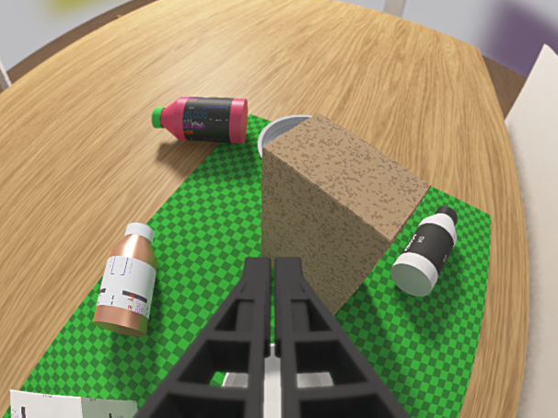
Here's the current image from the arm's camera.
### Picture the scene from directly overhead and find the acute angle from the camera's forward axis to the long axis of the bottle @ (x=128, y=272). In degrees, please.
5

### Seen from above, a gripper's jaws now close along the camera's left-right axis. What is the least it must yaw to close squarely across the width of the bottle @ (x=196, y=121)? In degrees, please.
90

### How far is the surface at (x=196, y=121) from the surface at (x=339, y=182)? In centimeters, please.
25.3

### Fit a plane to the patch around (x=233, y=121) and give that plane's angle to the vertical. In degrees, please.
35

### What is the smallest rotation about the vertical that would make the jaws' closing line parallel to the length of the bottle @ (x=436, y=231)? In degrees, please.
47

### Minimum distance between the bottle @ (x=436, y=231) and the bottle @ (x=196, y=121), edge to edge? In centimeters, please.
23.6

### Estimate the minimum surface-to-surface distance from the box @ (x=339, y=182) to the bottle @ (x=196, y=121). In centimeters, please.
13.2

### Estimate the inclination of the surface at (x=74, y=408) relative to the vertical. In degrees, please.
90

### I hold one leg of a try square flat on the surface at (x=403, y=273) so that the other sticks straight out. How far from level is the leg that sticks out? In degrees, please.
0

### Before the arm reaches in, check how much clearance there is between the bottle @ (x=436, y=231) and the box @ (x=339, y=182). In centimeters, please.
2.3

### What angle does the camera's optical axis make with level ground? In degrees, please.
54

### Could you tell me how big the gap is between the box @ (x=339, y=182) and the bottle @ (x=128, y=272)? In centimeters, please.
10.2

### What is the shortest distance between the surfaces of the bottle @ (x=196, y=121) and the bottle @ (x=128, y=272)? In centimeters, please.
14.6

